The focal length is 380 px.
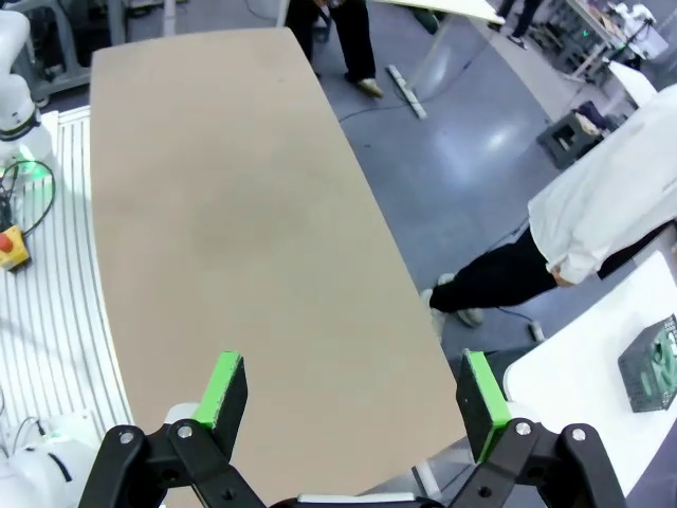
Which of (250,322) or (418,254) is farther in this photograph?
(418,254)

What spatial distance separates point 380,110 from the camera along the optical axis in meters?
2.293

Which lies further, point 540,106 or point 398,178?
point 540,106

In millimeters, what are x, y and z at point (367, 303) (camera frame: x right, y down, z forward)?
(52, 79, 750)

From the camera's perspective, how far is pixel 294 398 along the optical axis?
635mm

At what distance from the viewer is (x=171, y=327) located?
2.026 ft

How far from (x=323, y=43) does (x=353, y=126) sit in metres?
0.831

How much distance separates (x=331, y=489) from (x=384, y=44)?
9.620 ft

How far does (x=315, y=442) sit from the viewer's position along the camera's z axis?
2.016 ft

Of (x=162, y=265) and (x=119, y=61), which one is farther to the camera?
(x=119, y=61)

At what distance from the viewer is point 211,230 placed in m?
0.707

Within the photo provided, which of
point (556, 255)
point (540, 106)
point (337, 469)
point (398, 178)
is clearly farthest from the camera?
point (540, 106)

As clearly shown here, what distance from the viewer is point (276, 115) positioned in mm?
866

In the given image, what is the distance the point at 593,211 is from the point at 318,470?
2.888ft

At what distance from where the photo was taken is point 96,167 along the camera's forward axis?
0.679m

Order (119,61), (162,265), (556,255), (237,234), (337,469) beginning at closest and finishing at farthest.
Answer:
(337,469)
(162,265)
(237,234)
(119,61)
(556,255)

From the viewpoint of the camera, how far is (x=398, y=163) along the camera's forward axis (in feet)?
7.059

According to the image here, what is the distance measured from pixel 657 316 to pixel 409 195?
1414 millimetres

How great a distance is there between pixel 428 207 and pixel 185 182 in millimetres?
1588

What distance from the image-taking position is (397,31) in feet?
9.085

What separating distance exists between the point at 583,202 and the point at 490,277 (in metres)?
0.504

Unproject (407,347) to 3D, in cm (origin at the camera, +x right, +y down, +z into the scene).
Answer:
(13.2, 16.8, 73.8)

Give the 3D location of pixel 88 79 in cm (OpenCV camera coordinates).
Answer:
(-135.7, -98.1, 156.9)
